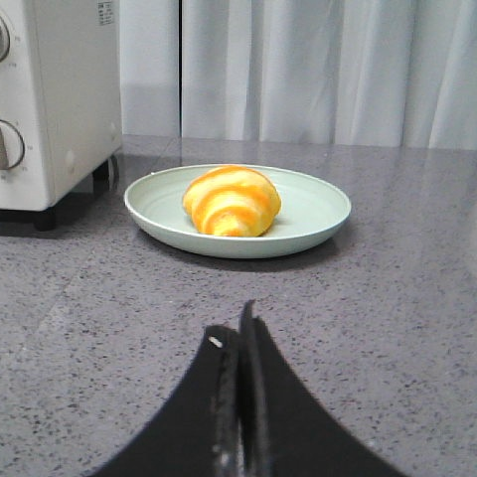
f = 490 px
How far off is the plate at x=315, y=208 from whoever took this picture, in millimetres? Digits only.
463
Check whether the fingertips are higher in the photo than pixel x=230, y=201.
no
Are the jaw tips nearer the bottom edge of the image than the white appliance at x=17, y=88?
yes
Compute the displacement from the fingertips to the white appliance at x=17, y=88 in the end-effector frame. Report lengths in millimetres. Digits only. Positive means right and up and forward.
-153, 40, 259
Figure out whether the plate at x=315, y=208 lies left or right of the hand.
right
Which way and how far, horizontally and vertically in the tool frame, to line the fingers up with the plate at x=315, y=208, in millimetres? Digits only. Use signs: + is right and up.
78, -75
